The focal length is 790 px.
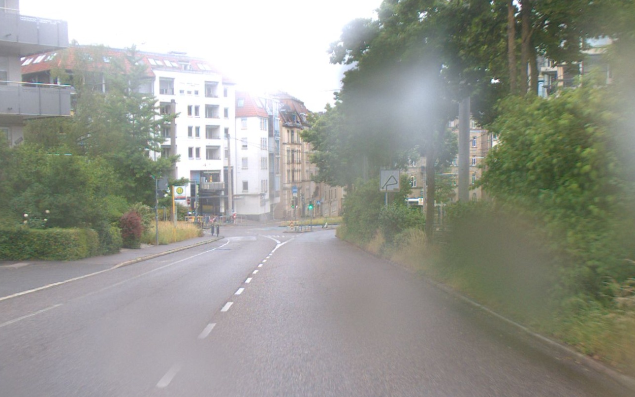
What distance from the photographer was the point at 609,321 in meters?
7.97

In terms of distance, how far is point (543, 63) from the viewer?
17.2m

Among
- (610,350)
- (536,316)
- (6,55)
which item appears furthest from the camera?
(6,55)

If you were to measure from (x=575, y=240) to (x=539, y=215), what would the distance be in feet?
5.74

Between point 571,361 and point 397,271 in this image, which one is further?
point 397,271

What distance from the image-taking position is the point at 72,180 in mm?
29400

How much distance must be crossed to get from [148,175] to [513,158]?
1941 inches

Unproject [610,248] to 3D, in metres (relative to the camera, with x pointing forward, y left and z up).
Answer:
(8.36, -3.08, -0.50)

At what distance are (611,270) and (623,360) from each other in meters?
0.85

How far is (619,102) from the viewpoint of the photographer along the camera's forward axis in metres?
8.71

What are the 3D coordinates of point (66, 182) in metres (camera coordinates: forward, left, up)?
(29.47, 9.31, 0.55)

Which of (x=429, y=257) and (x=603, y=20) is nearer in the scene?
(x=603, y=20)

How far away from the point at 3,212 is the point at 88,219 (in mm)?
3053

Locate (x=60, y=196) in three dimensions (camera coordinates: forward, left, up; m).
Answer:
(28.88, 9.34, 0.06)

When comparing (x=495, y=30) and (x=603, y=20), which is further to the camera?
(x=495, y=30)

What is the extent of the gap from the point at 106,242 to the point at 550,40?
21909 mm

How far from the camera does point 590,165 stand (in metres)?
9.10

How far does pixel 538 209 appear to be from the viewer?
37.0ft

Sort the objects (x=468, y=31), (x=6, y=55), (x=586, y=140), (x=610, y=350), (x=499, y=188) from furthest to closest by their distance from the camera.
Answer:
(x=6, y=55) → (x=468, y=31) → (x=499, y=188) → (x=586, y=140) → (x=610, y=350)

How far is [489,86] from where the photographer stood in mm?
22384

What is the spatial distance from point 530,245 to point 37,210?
21856mm

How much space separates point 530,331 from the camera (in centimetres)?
1023

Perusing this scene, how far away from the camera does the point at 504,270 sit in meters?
13.3
